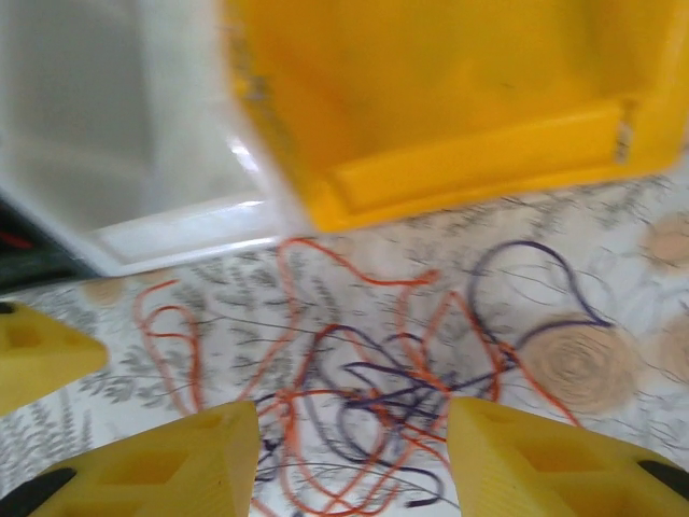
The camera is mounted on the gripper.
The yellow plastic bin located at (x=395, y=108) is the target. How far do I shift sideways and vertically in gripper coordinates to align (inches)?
0.8 in right / 2.1 in up
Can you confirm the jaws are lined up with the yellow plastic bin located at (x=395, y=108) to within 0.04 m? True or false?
false
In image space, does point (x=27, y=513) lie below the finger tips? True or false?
true
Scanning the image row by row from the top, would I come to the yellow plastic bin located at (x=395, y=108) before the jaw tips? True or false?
true
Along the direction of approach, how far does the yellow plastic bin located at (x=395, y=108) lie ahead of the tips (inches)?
4.9 in
